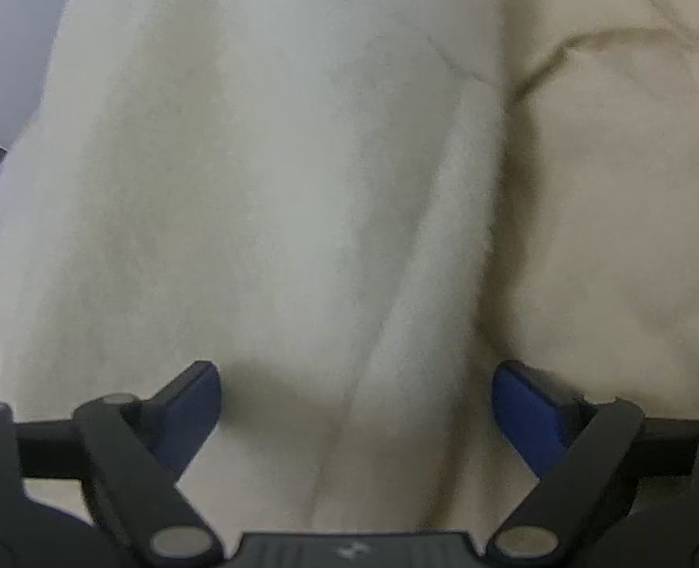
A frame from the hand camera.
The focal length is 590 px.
**Need depth of the spot at pixel column 650, row 542 from the camera.**
The distance from the camera to the spot at pixel column 650, row 542 is 5.5 cm.

**Which sits further from the lens, the spot at pixel column 574, row 28 or the spot at pixel column 13, row 39?**
Comparing how far the spot at pixel column 13, row 39 and the spot at pixel column 574, row 28 are from the camera, the farther is the spot at pixel column 13, row 39.

**What's the range from the camera to the spot at pixel column 247, row 447?**
The distance from the camera to the spot at pixel column 247, row 447 comes out to 13.9 cm.

**Depth-wise, which is further back, the spot at pixel column 359, row 466 or the spot at pixel column 151, row 415?**
Between the spot at pixel column 359, row 466 and the spot at pixel column 151, row 415, the one lying at greater depth is the spot at pixel column 359, row 466.

**Could you tell me how far apart the spot at pixel column 650, row 542 and the spot at pixel column 247, row 447 really are?**
distance from the spot at pixel column 650, row 542 to the spot at pixel column 247, row 447 is roughly 10.2 cm

**The spot at pixel column 433, row 54 is how far from the spot at pixel column 359, row 466?**
Going straight from the spot at pixel column 359, row 466 to the spot at pixel column 433, row 54 covers 10.4 cm.

